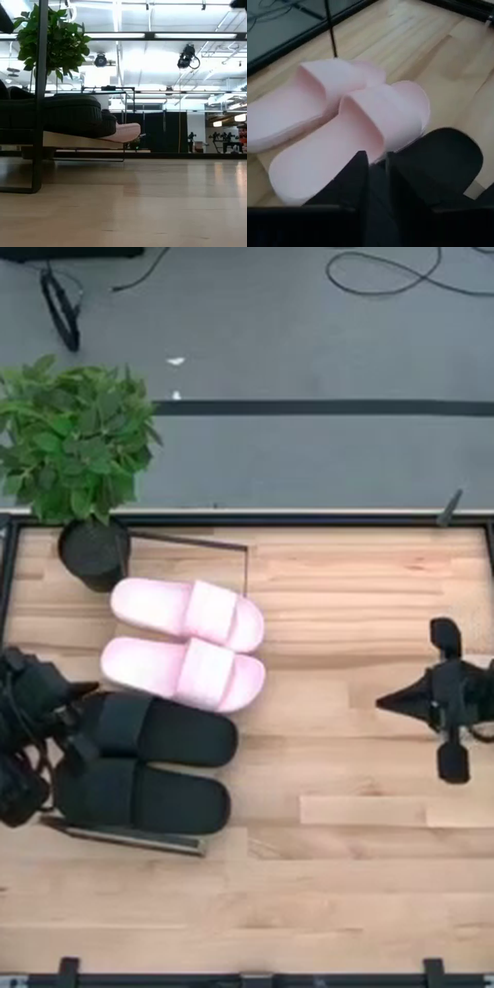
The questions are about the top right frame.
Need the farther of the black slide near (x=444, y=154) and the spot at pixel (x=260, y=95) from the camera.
the spot at pixel (x=260, y=95)
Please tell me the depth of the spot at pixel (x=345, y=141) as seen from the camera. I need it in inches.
about 10.9 in
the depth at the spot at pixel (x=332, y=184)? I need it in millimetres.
about 71 mm
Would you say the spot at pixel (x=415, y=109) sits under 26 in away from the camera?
yep
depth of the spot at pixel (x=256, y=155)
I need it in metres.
about 0.347 m
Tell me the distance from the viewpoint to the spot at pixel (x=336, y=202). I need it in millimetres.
about 60 mm
